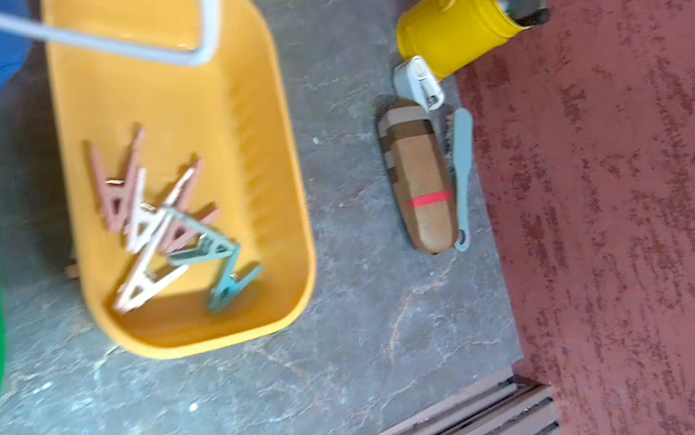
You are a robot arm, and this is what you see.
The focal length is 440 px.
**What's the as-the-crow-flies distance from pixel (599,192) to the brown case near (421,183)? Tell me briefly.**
About 230 mm, straight-line.

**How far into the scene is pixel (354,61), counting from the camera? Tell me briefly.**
Depth: 514 mm.

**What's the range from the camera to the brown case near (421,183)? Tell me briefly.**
Depth: 490 mm.

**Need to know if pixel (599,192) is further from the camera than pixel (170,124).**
Yes

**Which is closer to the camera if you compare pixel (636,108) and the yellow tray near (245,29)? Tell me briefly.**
Going with the yellow tray near (245,29).

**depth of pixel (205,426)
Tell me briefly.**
Roughly 303 mm from the viewpoint.

